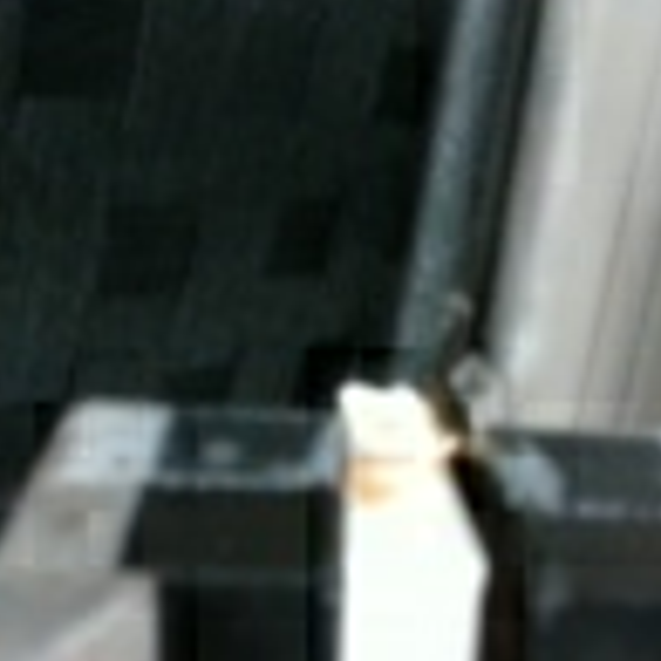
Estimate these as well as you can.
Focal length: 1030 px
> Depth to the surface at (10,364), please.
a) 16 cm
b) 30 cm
b
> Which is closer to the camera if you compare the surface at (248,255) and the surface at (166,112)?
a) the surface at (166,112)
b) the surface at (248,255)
a
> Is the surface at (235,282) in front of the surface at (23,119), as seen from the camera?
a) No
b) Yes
a
